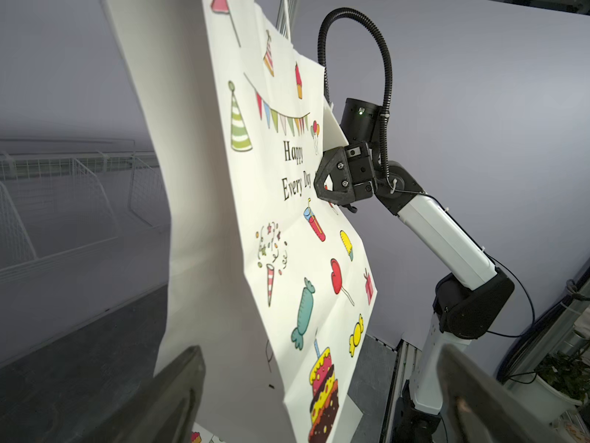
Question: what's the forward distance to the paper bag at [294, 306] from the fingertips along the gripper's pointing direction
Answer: 5.5 cm

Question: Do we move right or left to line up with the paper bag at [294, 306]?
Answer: left

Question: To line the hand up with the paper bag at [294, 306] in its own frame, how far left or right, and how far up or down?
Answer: 1.3 cm left; 3.0 cm down

